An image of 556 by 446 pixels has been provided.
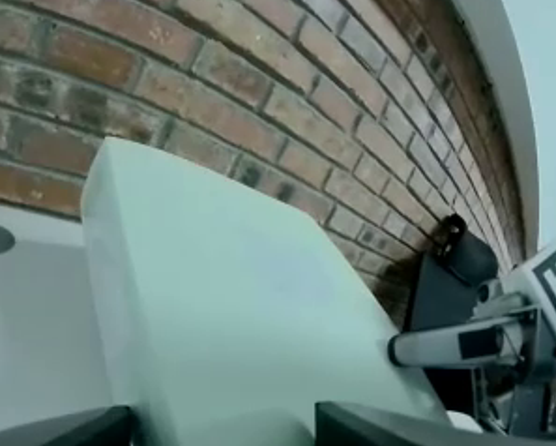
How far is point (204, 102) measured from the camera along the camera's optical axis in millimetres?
365

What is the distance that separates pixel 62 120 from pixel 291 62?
1.065 ft

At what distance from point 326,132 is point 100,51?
0.365 m

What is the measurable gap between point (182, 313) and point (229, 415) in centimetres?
3.7

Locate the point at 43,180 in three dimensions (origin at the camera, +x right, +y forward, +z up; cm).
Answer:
(-28.9, 28.1, 6.4)

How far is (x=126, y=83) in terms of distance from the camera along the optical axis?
30.0 cm

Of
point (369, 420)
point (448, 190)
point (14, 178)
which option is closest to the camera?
point (369, 420)

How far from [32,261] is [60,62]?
230mm

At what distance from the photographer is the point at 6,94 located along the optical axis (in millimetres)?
222

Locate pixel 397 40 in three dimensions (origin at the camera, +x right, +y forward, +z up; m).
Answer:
(0.233, 0.496, 0.342)

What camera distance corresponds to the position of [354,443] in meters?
0.062

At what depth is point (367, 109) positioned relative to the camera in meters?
0.526

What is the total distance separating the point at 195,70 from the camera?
0.341 meters

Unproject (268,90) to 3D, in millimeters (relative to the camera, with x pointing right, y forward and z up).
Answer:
(-9, 408, 195)

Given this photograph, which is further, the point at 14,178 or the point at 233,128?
the point at 233,128

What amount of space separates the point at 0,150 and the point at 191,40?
0.898ft

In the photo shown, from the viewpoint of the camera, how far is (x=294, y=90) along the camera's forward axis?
43.1cm

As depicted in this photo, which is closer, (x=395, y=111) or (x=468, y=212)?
(x=395, y=111)

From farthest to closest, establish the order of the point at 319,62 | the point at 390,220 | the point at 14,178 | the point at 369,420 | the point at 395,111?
1. the point at 390,220
2. the point at 395,111
3. the point at 319,62
4. the point at 14,178
5. the point at 369,420

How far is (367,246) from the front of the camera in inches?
27.78

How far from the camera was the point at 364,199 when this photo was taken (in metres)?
0.622

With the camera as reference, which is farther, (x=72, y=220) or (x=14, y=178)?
(x=72, y=220)
